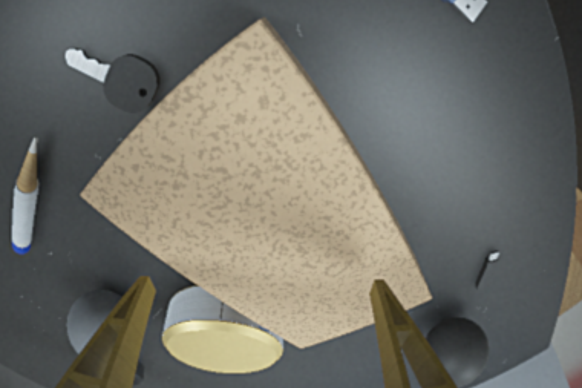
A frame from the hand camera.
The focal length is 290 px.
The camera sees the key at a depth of 9.3 cm.
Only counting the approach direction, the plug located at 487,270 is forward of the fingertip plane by 4.6 cm.
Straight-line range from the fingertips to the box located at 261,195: 3.8 cm.
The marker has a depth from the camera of 11.7 cm.
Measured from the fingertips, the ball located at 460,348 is 18.9 cm away.
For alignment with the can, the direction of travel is left.
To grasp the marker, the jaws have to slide left.
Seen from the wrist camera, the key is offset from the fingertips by 5.4 cm left.
